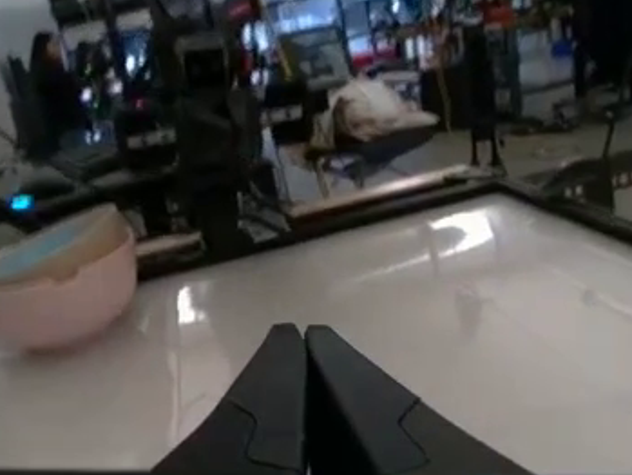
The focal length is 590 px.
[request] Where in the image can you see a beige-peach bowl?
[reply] (49, 287)
